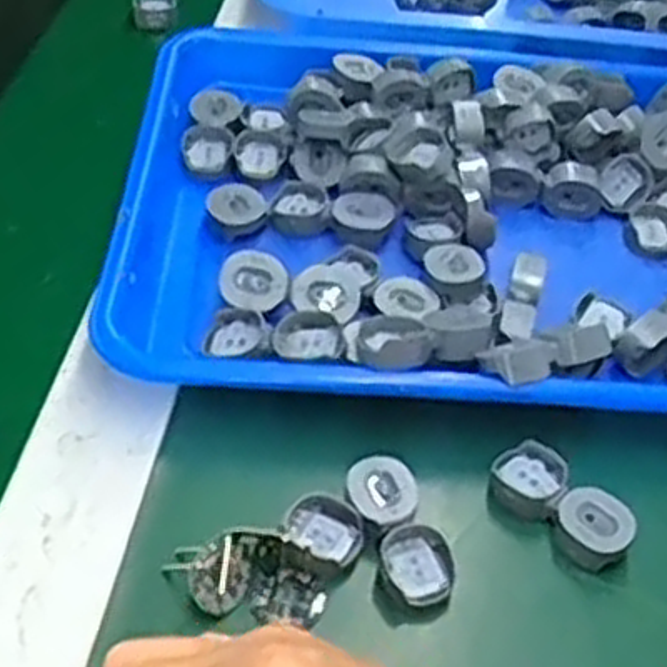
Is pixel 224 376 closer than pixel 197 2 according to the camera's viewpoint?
Yes

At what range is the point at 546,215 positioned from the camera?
52.9 centimetres

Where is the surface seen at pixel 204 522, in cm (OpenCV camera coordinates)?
(-4.7, 6.8, 41.4)

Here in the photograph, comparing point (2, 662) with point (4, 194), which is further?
point (4, 194)

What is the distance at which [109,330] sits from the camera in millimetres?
436

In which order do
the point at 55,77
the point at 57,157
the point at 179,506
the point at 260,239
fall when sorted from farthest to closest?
1. the point at 55,77
2. the point at 57,157
3. the point at 260,239
4. the point at 179,506

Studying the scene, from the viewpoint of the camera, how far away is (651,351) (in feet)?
1.505

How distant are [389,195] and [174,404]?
0.485 ft

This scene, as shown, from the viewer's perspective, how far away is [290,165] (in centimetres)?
52.9

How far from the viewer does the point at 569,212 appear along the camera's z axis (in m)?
0.528

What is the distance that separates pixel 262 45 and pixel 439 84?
9.7 cm

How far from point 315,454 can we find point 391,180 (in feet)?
0.475

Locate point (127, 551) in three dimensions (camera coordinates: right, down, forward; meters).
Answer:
(-0.072, 0.076, 0.403)

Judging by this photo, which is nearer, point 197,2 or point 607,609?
point 607,609

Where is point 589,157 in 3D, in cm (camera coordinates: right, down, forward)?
(12.7, -8.7, 54.7)

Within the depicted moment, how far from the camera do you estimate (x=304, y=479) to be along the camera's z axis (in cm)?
42.7

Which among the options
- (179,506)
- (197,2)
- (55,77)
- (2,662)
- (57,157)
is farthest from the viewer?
(197,2)

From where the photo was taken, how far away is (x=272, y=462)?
17.04 inches

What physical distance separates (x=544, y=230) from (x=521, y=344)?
0.346ft

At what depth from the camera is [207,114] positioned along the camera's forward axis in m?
0.554

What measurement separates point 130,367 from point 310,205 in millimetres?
129

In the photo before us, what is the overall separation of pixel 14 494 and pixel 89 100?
0.275m

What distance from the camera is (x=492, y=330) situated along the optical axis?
0.448m
